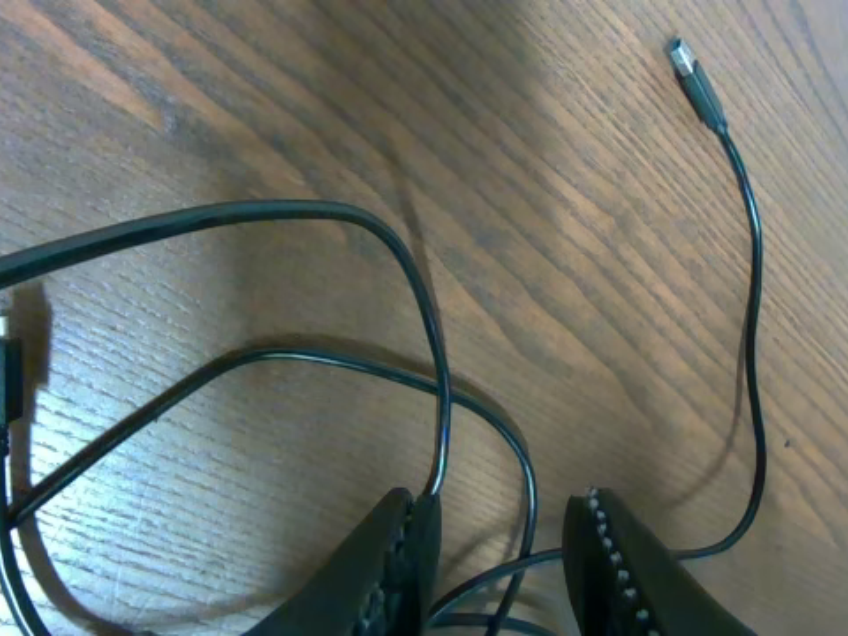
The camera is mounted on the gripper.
> left or right for the small plug at pixel <695, 82>
a. right b. left
a.
> Compute the up-down displacement of the small plug at pixel <695, 82> from the gripper's pointing axis in the end effector's frame.
a. up: 55 millimeters b. down: 55 millimeters
a.
> How far in the gripper's pointing direction does the small plug at pixel <695, 82> lie beyond the fingertips?
a. 344 millimeters b. 204 millimeters
b.
